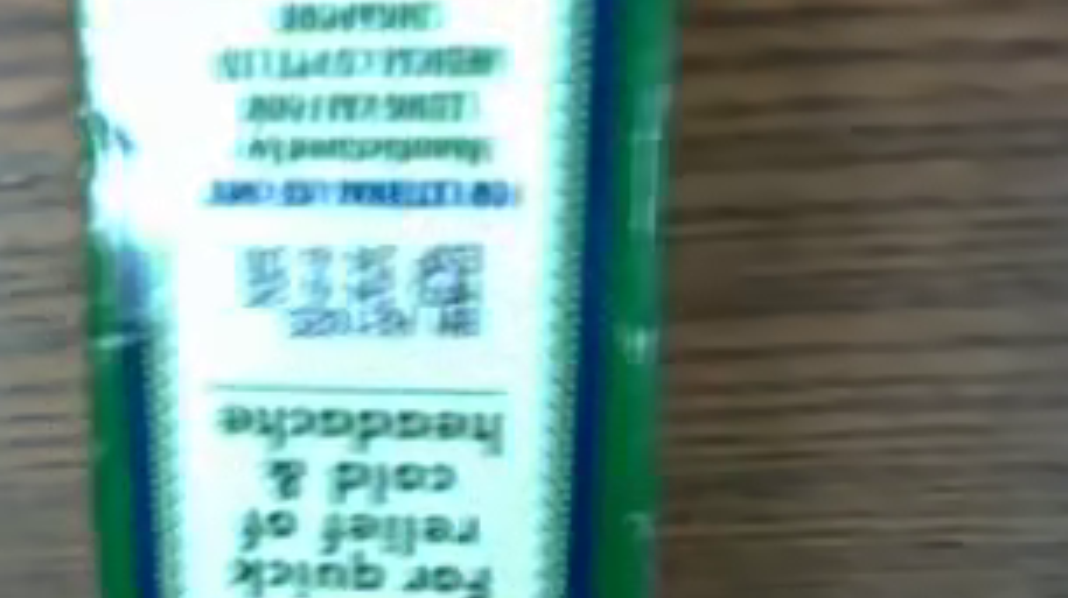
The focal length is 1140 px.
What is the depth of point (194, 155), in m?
0.06
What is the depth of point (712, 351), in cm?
8.7
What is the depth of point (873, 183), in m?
0.08
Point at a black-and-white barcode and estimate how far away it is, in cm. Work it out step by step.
Position in the image: (351, 292)
Opposite edges: (239, 290), (481, 290)
Span in the image = 481 - 239 = 242 px
True span ≈ 1.4 cm
Distance = focal length × true span / span in the image = 1140 × 1.4 / 242 = 6.6 cm
